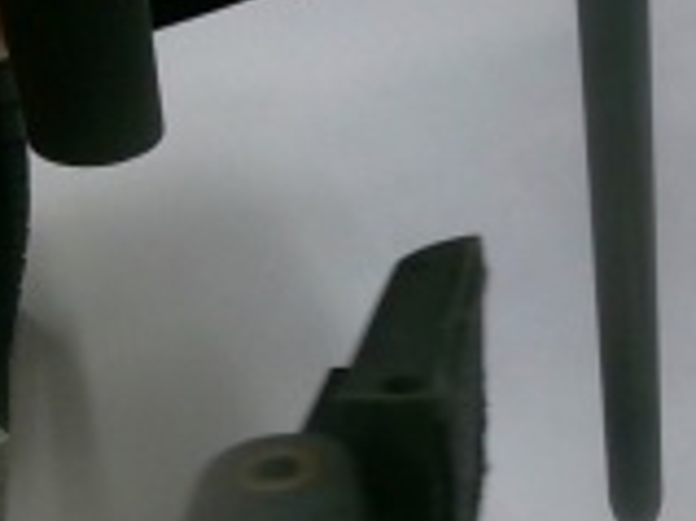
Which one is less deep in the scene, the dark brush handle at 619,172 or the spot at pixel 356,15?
the dark brush handle at 619,172
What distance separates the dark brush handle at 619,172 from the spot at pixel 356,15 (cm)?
about 36.0cm
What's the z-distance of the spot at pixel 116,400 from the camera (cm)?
about 28.1cm
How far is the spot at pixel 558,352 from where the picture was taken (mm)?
about 238mm
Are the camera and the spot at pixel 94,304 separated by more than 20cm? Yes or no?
yes
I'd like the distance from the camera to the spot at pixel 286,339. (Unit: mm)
about 278mm
